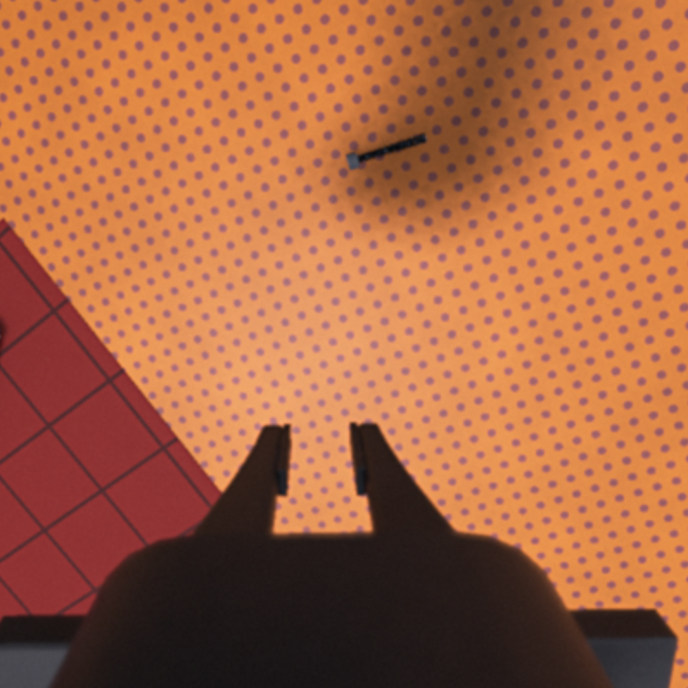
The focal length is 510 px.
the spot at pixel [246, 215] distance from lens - 11.8 inches
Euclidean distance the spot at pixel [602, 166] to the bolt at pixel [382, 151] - 4.7 inches
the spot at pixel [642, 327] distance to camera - 12.2 inches
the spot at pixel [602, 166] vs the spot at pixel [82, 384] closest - the spot at pixel [602, 166]
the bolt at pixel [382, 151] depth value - 11.0 inches
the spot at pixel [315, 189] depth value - 11.6 inches
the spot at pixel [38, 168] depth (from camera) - 11.6 inches
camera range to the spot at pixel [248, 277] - 12.1 inches
